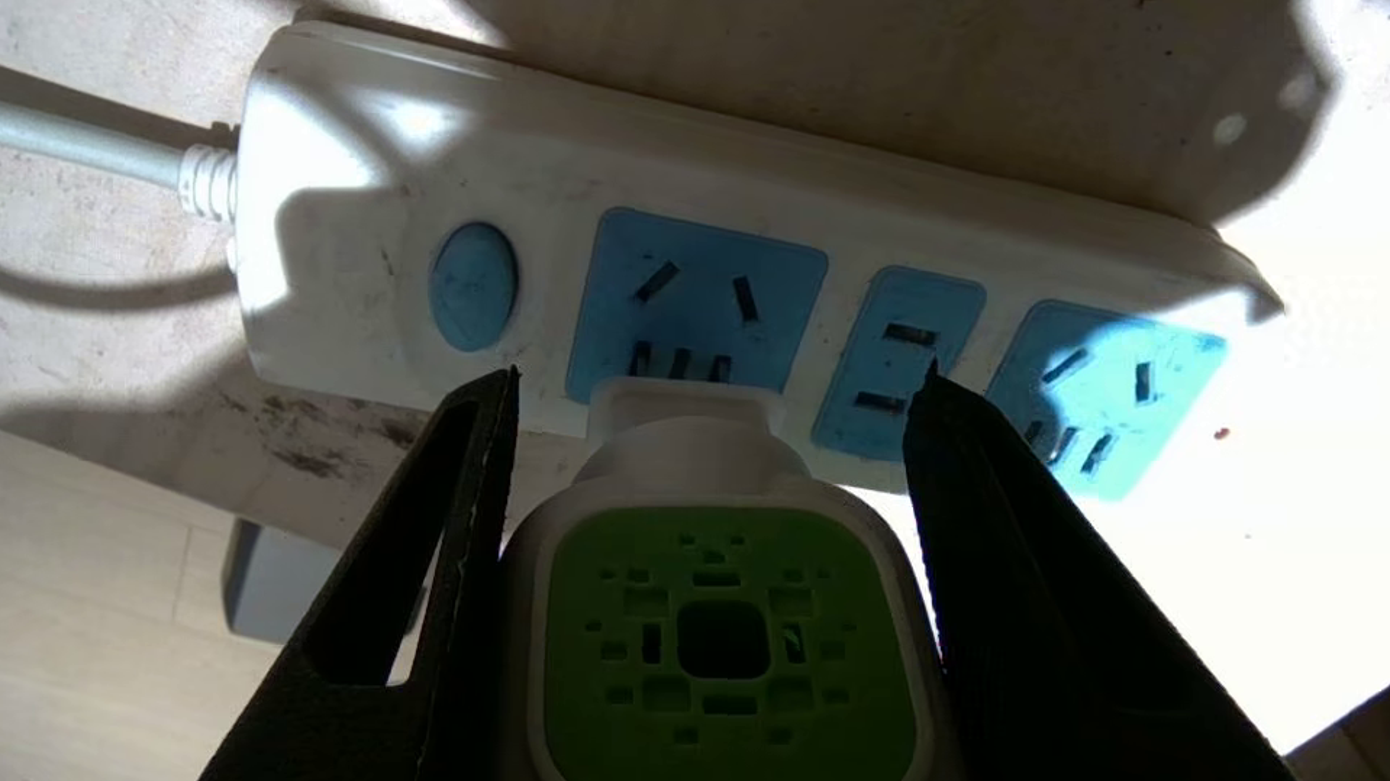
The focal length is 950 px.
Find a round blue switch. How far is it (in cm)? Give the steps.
Position in the image: (473, 284)
Opposite edges: (473, 222), (473, 352)
Apparent size = 352 - 222 = 130 px
Physical size ≈ 2.1 cm
Distance = focal length · physical size / apparent size = 950 · 2.1 / 130 = 15.3 cm
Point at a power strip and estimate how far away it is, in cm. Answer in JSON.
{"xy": [534, 181], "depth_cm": 13.5}
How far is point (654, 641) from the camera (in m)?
0.09
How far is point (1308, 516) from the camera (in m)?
0.20
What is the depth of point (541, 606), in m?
0.09
